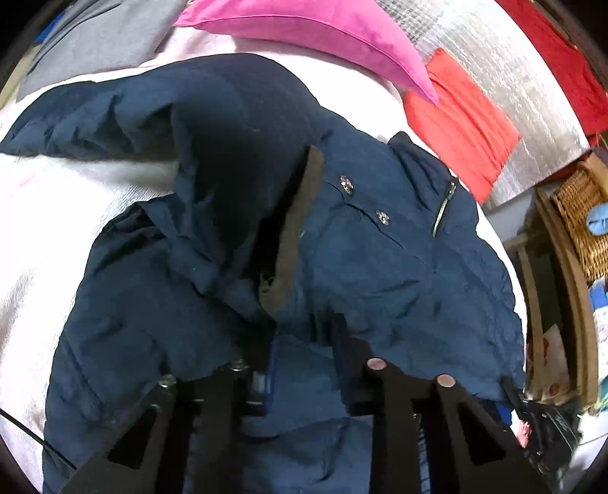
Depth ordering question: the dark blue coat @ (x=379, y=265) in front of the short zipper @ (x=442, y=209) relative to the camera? yep
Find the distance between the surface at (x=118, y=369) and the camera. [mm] approximately 73 millimetres
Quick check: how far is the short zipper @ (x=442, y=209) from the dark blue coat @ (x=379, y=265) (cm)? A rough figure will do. approximately 16 centimetres
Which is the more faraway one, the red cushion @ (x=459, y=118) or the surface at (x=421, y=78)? the red cushion @ (x=459, y=118)
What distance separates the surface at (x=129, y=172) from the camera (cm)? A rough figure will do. approximately 12 centimetres
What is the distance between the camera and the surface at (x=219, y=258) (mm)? approximately 111 millimetres
